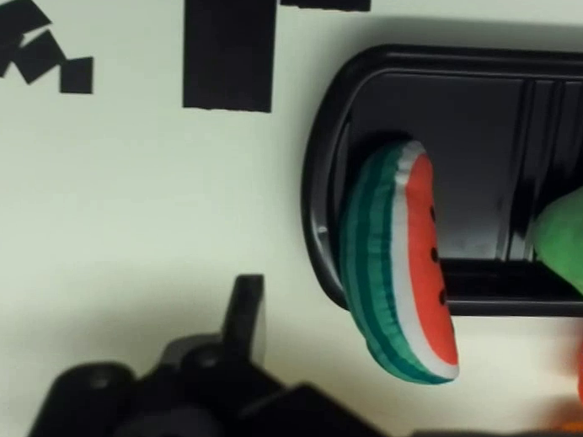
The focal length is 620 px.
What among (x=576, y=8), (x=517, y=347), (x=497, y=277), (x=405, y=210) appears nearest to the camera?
(x=405, y=210)

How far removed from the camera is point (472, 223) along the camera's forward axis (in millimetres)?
374

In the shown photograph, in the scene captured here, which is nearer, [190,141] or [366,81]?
[366,81]

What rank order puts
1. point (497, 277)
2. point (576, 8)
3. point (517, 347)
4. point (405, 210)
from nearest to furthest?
1. point (405, 210)
2. point (576, 8)
3. point (497, 277)
4. point (517, 347)

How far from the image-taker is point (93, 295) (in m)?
0.380

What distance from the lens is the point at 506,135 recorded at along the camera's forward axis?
14.11 inches

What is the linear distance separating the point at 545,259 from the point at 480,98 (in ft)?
0.328

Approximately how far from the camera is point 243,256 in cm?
37.7

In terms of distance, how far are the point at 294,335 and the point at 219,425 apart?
29.5 centimetres

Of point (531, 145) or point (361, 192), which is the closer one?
point (361, 192)

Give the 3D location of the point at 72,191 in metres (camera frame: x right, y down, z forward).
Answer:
(-0.126, -0.016, 0.360)

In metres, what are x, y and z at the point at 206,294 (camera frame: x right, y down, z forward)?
(-0.052, 0.047, 0.383)

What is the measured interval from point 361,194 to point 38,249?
19.4cm

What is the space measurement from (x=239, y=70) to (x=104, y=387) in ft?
0.864

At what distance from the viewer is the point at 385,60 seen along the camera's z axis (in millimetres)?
320

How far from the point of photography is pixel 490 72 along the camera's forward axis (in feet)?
1.079

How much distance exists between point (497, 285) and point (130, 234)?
0.728ft

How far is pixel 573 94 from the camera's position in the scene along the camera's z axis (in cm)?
35.2

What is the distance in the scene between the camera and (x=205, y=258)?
376 mm

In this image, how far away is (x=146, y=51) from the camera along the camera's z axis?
13.34 inches

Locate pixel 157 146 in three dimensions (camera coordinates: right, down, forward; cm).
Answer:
(-7.6, -4.1, 35.4)

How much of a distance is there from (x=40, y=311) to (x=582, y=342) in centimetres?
34.7

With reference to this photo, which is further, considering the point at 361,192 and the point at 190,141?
the point at 190,141
